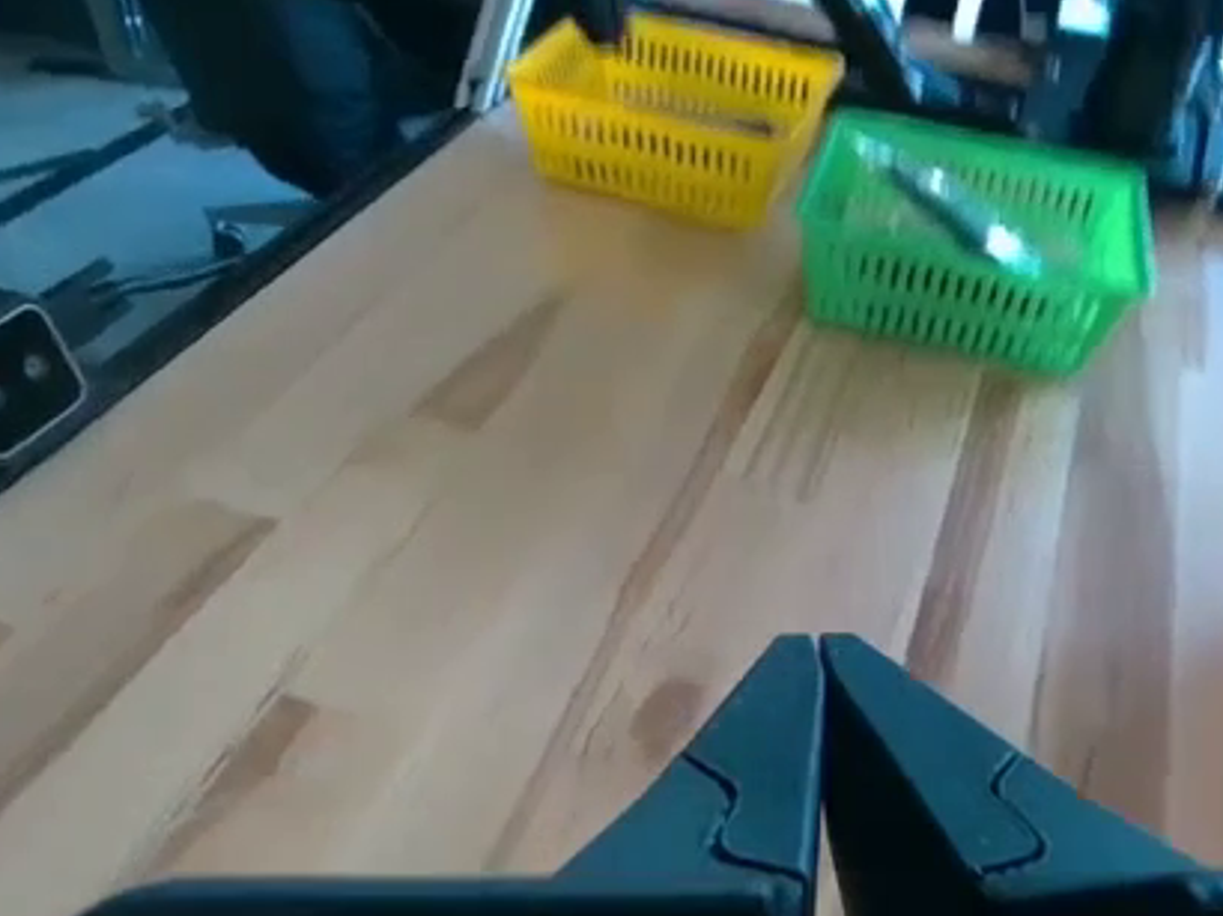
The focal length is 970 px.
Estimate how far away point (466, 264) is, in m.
0.463
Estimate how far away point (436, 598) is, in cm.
32.5
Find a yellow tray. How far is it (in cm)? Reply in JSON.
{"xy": [723, 141], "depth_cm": 47.6}
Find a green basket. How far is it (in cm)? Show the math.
Pixel: (893, 281)
Endpoints: (797, 209), (1154, 282)
Size in the image = sqrt((1154 - 797)^2 + (282 - 209)^2) = 364 px
Actual size: about 15.7 cm
Distance from the camera = focal length * actual size / size in the image = 970 * 15.7 / 364 = 41.8 cm
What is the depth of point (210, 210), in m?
1.850
